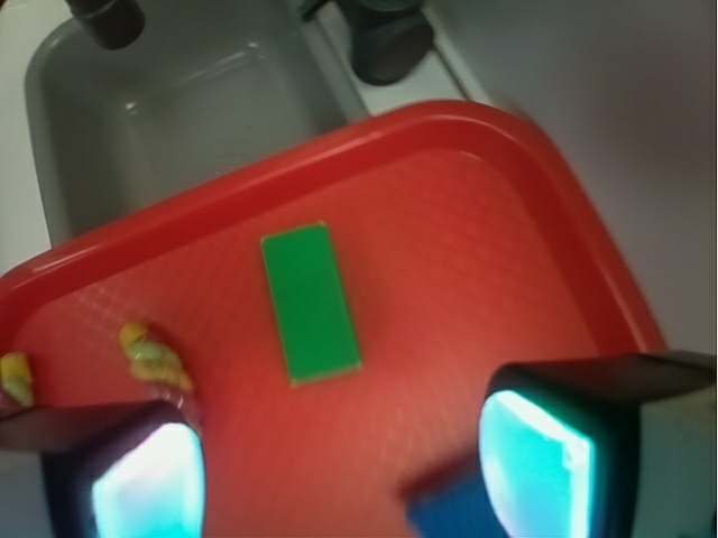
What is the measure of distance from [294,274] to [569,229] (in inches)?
4.82

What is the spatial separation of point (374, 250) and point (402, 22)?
0.377ft

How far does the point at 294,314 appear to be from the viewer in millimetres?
153

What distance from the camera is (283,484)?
147mm

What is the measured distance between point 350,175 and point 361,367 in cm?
9.0

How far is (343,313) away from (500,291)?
0.233 ft

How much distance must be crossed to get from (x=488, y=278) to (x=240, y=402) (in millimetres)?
120

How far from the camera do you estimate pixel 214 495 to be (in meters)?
0.147

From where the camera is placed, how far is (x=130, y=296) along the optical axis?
0.538 ft

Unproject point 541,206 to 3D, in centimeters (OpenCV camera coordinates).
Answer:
(9.2, -3.1, 16.6)

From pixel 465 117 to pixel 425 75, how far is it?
4.7 centimetres

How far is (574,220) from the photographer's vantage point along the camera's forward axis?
0.158 meters

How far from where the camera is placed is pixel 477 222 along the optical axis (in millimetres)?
170

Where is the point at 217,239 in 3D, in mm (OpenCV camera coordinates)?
(-57, -16, 169)

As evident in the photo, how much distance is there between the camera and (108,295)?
164 millimetres

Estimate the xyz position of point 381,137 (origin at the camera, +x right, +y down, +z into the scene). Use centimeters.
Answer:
(1.9, -6.4, 17.3)

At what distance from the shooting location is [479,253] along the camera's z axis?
0.167 metres

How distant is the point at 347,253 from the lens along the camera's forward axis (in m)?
0.168
